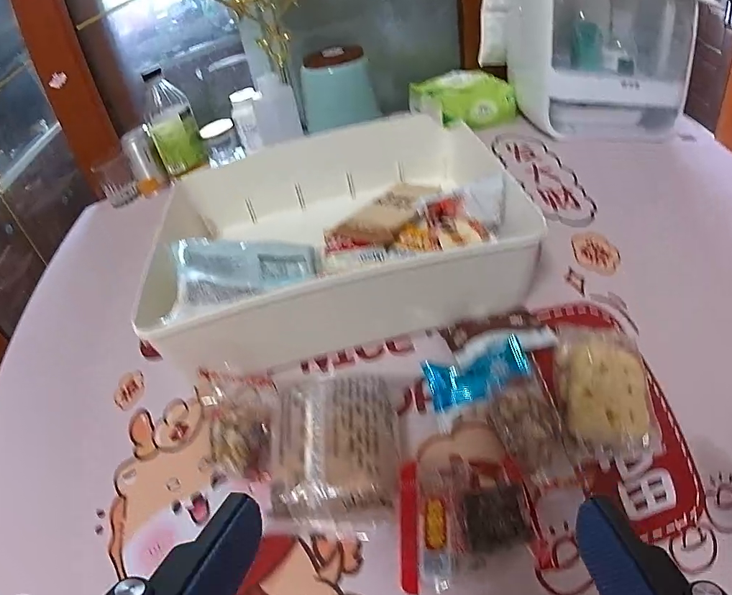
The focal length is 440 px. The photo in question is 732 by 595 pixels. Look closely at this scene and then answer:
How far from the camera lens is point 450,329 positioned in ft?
1.126

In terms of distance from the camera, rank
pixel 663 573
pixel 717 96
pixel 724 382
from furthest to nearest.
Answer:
pixel 717 96 → pixel 724 382 → pixel 663 573

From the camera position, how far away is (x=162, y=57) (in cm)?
59.0

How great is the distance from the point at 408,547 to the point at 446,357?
0.155 meters

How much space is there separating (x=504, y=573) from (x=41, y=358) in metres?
0.551

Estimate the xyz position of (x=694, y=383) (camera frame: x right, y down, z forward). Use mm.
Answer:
(262, 58, 278)

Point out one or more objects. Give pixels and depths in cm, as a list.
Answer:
- dark pack [489,516]: 22.3 cm
- brown biscuit pack [338,448]: 25.1 cm
- white storage bin [338,304]: 30.9 cm
- blue-wrapped candy [474,373]: 29.0 cm
- teal canister [338,88]: 57.2 cm
- pale blue pack [244,268]: 38.3 cm

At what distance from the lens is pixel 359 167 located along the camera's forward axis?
493 millimetres

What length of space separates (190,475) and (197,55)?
62.5 centimetres

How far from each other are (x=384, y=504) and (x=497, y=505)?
0.220 ft

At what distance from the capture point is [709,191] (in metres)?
0.458

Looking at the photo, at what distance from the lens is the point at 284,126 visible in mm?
616

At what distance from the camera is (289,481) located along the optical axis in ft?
0.802

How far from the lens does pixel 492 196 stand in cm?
35.4

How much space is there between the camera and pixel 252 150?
659 millimetres

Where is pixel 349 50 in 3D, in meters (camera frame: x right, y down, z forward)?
(-0.033, -0.360, 0.571)

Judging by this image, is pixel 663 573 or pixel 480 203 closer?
pixel 663 573

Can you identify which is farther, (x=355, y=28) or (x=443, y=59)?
(x=443, y=59)
